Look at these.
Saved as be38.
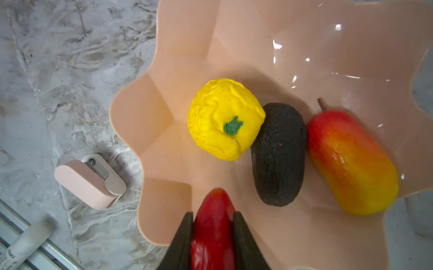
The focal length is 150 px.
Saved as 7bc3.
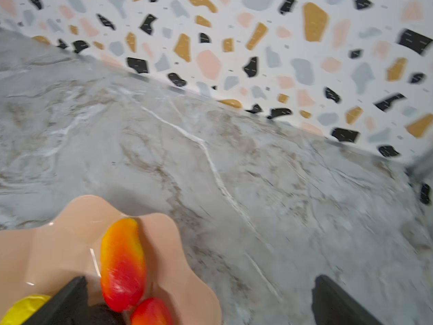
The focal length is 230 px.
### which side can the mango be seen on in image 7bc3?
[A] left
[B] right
A

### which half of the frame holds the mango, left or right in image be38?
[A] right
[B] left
A

